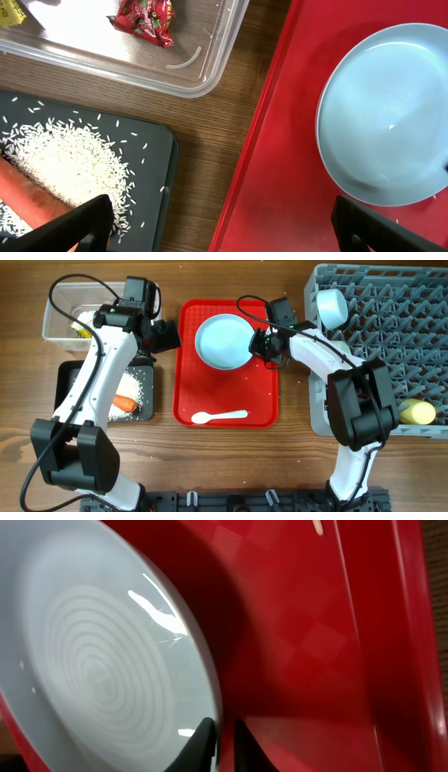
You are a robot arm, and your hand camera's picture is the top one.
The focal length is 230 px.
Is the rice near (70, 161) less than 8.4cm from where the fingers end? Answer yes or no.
no
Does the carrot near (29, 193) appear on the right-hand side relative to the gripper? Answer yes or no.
no
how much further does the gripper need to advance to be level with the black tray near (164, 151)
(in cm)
The black tray near (164, 151): 12.6cm.
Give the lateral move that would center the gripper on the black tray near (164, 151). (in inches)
2.4in left.
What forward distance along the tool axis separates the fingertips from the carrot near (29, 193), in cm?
Around 9.0cm forward.
